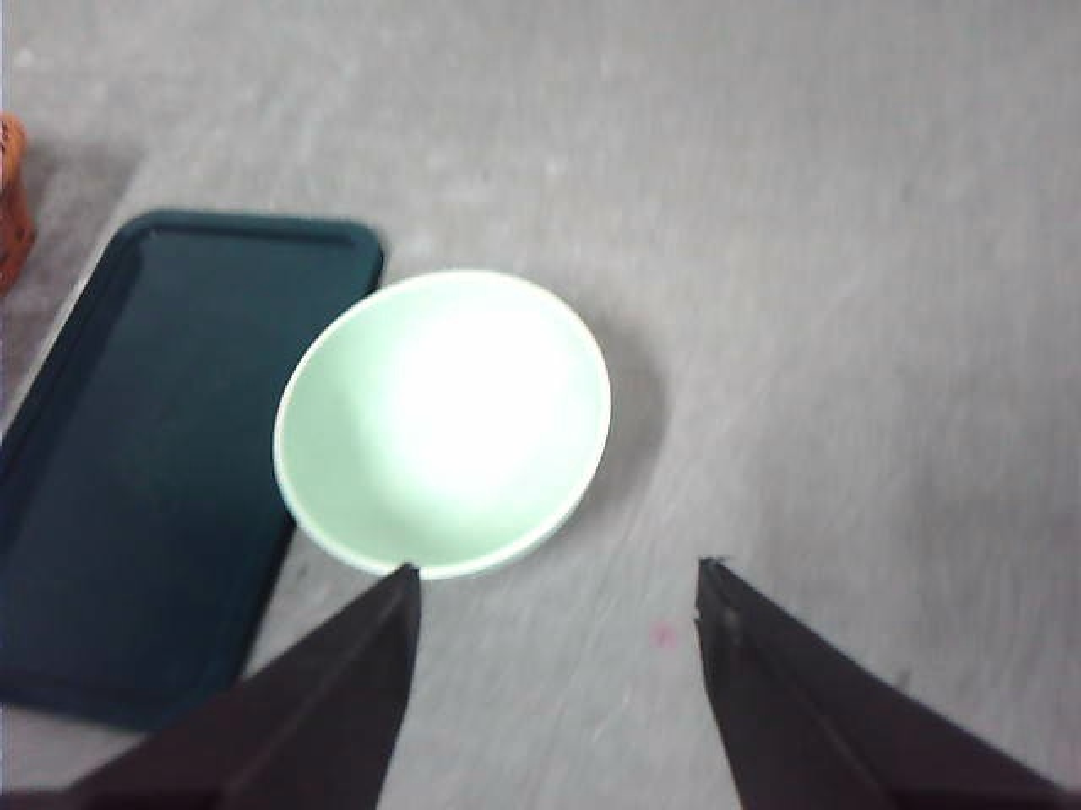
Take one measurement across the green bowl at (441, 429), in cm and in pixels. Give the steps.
True span: about 13.4 cm
Opposite edges: (276, 424), (608, 424)
Span in pixels = 608 - 276 = 332 px
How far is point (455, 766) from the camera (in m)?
0.294
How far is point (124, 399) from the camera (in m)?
0.387
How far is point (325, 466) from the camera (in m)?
0.324
